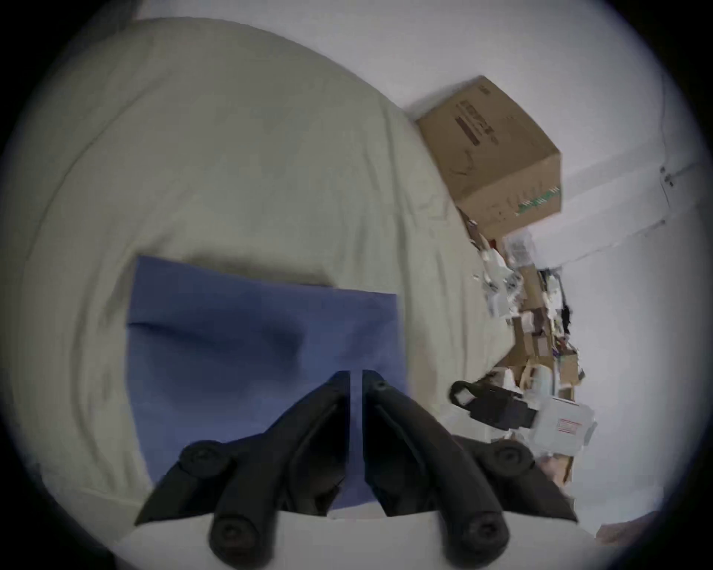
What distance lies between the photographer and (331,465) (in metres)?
0.068

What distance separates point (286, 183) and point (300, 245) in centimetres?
8.1

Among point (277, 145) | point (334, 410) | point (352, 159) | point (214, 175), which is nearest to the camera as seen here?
point (334, 410)

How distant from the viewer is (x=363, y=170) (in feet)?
1.110

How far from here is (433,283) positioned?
1.248 feet

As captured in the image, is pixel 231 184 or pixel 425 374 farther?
pixel 425 374

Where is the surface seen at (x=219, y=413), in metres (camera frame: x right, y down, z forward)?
(-0.100, 0.093, 0.115)

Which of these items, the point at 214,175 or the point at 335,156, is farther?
the point at 335,156

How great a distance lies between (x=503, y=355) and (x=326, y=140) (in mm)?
870

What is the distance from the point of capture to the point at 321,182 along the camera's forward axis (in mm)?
259

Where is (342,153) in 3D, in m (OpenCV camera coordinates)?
(-0.024, -0.228, 0.315)

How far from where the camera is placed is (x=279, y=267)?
0.189m

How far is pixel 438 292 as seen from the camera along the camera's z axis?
1.257 feet

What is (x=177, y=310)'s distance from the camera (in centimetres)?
11.4

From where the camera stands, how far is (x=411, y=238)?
0.372 metres

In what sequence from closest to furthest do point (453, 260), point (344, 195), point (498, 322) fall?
1. point (344, 195)
2. point (453, 260)
3. point (498, 322)

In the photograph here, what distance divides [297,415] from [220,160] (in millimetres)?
242

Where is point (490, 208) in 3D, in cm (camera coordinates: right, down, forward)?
(57.5, -33.4, 75.7)

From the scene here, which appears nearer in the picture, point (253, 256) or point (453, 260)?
point (253, 256)

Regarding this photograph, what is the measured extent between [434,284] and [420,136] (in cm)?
84.1

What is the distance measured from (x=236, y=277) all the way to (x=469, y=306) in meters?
0.512

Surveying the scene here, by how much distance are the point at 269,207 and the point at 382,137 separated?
43.3cm

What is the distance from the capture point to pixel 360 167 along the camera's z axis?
1.099 ft
